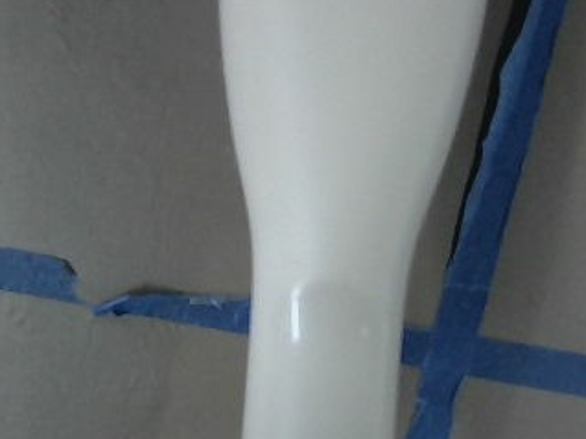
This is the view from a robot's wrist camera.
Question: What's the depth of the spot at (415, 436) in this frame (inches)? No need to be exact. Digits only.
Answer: 8

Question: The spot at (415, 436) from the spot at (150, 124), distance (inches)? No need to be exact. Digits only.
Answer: 4

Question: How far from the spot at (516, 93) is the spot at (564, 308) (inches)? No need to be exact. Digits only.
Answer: 2

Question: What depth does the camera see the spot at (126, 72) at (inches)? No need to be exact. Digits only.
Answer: 7

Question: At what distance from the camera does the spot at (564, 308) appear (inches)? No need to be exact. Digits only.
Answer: 7

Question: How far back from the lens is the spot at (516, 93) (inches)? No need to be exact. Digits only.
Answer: 7

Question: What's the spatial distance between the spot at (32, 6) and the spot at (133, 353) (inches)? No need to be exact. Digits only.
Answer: 3

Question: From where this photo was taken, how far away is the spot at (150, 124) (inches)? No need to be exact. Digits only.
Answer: 7

